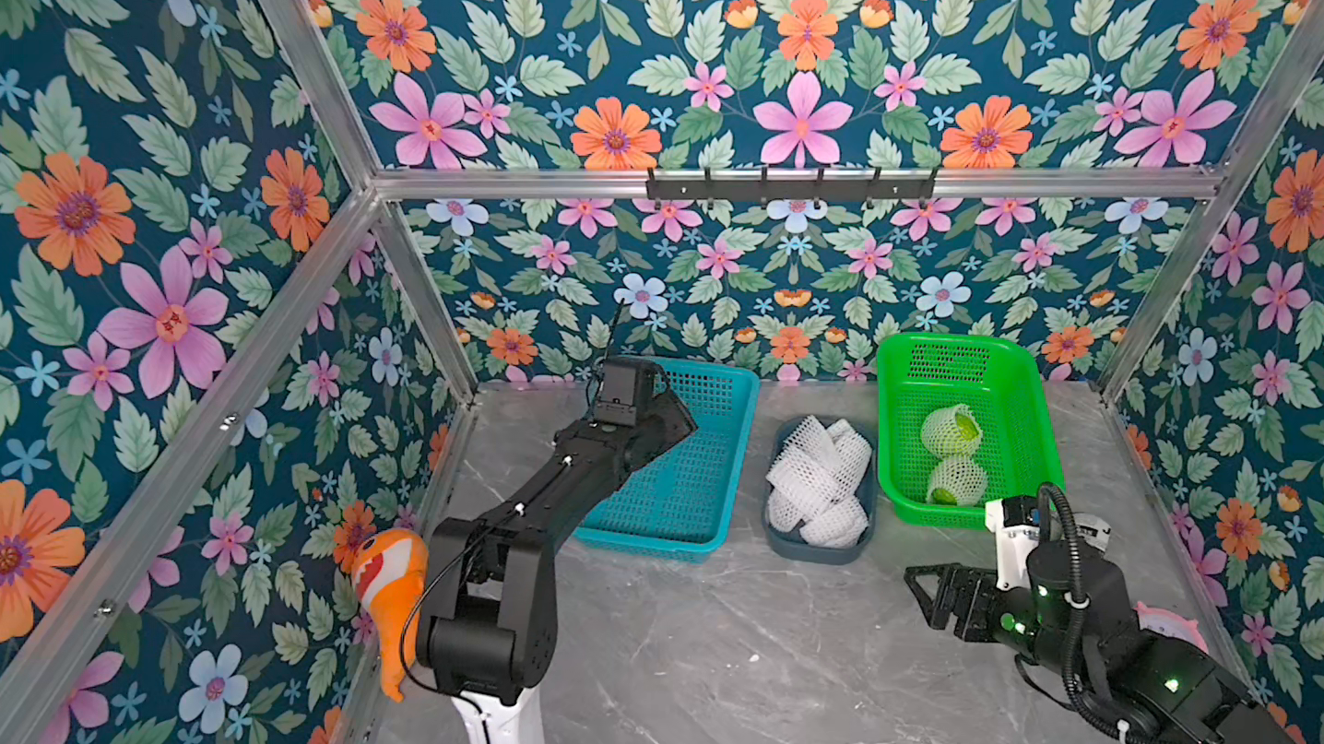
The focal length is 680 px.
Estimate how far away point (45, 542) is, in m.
0.54
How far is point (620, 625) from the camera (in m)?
0.94
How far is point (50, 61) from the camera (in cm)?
55.4
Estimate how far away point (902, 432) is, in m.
1.15
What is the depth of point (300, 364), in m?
0.84
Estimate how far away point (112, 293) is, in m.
0.60
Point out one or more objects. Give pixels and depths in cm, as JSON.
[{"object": "white foam net back", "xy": [815, 478], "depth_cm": 103.5}, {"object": "black hook rail", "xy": [709, 188], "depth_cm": 93.2}, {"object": "grey foam net tray", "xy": [866, 492], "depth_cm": 105.4}]
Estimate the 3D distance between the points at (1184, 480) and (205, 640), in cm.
131.7
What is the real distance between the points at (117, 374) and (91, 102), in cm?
23.1
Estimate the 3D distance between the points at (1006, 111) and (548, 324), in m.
0.77
